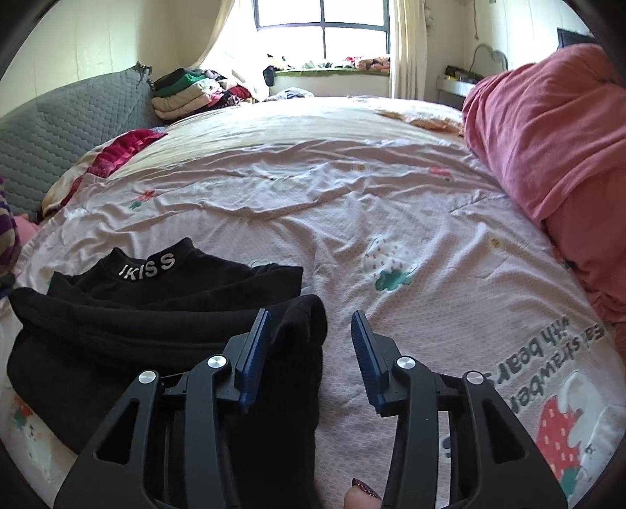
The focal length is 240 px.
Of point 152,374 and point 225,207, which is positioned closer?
point 152,374

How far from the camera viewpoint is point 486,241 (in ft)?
0.76

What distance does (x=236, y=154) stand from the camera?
479 mm

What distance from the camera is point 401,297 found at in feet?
0.64

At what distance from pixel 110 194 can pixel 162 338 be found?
1.941 feet

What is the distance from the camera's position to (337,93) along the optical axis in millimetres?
2195

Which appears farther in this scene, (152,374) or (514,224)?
(514,224)

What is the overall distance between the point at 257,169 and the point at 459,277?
14.78 inches

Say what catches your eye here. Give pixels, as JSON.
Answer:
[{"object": "grey quilted headboard", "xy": [59, 129]}, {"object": "heaped pink blanket", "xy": [547, 137]}]

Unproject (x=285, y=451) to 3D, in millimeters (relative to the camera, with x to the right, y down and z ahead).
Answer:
(-15, 112, 104)

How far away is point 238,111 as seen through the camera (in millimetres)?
1146

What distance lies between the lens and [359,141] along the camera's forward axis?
1.554 ft

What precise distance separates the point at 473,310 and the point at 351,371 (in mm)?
123

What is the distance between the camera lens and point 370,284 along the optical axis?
8.23 inches

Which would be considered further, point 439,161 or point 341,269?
point 439,161

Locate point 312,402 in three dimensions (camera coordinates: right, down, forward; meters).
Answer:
(0.001, 0.089, 0.128)

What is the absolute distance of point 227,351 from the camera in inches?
3.36

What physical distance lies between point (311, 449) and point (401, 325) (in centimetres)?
11.5
